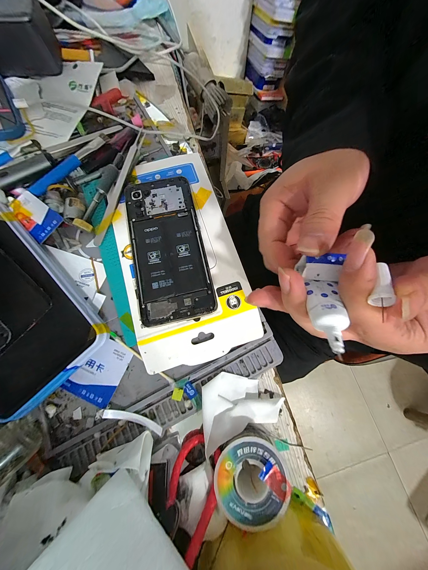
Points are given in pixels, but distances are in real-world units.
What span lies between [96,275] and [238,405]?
189mm

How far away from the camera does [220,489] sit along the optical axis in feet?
0.44

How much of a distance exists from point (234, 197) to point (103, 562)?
3.091 feet

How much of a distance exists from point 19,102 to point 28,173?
10.5 centimetres

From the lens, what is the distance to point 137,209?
0.20 meters

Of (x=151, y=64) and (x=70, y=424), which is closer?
(x=70, y=424)

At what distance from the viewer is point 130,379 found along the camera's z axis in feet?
0.57

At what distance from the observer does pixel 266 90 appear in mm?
758

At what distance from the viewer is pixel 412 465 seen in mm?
819

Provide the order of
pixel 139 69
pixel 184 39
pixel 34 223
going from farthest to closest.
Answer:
pixel 184 39, pixel 139 69, pixel 34 223

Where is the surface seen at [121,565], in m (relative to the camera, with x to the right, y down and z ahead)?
(-0.052, 0.157, 0.104)

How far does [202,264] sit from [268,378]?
12.8cm

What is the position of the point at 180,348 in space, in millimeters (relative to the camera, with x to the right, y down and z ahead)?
(-32, 60, 175)

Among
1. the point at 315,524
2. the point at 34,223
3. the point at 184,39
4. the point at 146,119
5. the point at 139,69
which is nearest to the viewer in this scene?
the point at 315,524

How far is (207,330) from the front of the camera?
17.9cm

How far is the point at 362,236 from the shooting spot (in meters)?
0.10

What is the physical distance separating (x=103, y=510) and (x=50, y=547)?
2.5 cm

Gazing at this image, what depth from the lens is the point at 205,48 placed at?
27.04 inches

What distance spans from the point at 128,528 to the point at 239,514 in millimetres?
73

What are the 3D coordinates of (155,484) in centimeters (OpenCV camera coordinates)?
(-4.5, 15.3, 14.3)

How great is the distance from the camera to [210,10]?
0.62 meters

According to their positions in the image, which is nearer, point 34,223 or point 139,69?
point 34,223

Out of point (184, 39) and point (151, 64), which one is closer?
point (151, 64)
